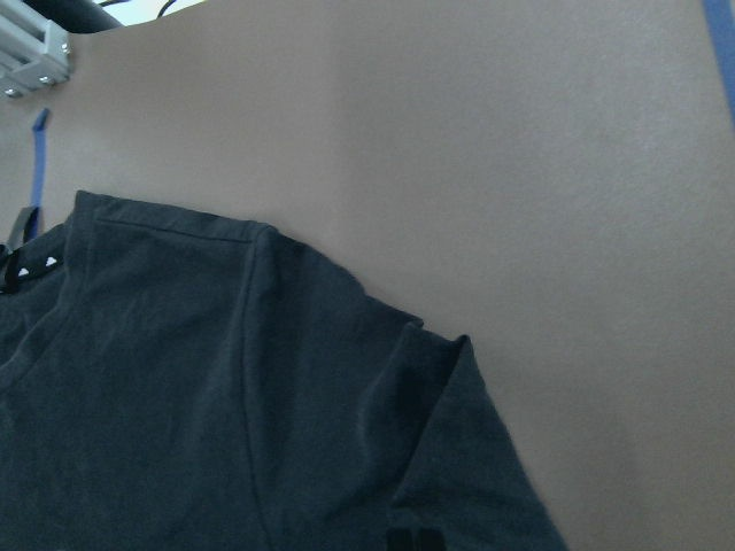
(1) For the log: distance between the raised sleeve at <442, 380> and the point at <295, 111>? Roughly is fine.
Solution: About 0.17 m
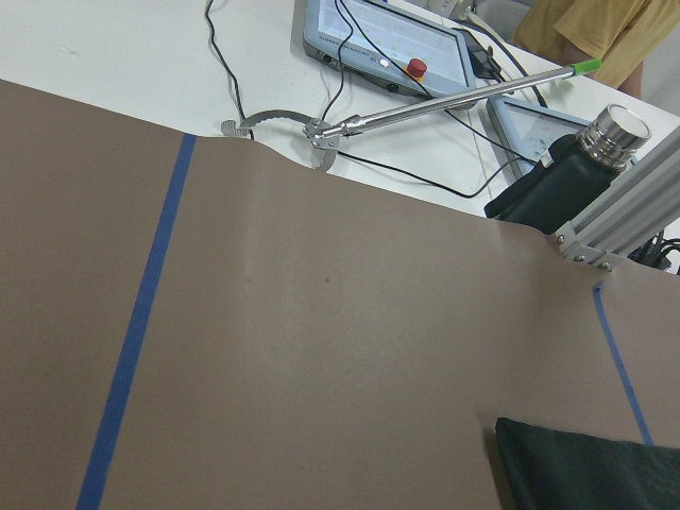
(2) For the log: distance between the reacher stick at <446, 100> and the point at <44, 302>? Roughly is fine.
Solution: About 0.61 m
